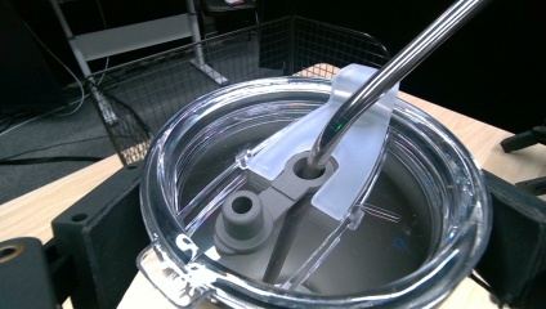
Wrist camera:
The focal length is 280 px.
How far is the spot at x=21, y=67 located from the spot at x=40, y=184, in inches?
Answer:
approx. 23.6 in
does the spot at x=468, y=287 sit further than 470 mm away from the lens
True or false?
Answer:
false
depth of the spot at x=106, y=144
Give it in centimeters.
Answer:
approx. 145.5 cm
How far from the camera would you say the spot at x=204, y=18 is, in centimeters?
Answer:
approx. 214.3 cm
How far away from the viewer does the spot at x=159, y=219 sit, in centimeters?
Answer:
approx. 6.9 cm
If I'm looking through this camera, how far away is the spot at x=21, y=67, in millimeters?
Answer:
approx. 1355 mm
